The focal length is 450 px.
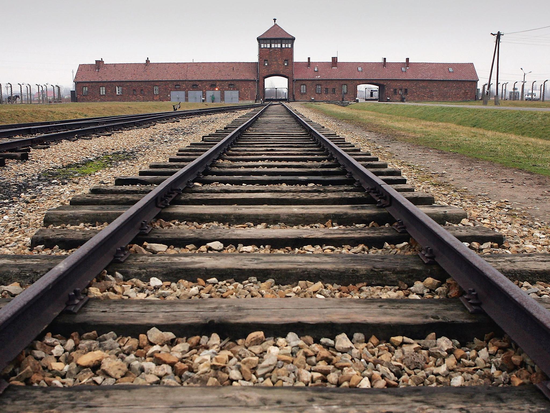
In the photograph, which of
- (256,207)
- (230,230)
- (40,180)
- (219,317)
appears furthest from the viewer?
(40,180)

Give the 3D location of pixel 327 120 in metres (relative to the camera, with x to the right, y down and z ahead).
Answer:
(2.29, -3.75, 19.44)

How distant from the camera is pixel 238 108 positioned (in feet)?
107

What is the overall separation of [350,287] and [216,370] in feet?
3.01

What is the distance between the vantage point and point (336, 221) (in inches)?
136

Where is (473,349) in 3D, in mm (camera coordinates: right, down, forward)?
(798, 575, 1797)

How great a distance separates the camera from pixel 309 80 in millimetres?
66625

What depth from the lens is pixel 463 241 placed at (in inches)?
117

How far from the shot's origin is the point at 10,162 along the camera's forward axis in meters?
7.29

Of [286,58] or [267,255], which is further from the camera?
[286,58]

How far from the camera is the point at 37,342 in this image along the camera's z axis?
1.74 m

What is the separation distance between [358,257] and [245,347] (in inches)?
38.8

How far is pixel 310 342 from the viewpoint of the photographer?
1827 mm

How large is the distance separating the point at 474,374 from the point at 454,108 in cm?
2397

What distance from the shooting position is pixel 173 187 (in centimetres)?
401

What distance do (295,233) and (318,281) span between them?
0.66 metres

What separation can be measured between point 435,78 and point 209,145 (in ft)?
227

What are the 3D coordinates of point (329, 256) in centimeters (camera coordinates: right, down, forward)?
(32, 28, 256)

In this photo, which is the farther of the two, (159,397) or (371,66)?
(371,66)

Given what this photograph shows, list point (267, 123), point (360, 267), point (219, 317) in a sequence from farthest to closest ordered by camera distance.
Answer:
point (267, 123) → point (360, 267) → point (219, 317)

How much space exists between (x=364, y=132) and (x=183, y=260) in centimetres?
1228

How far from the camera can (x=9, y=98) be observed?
44.4 m

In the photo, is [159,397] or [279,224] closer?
[159,397]
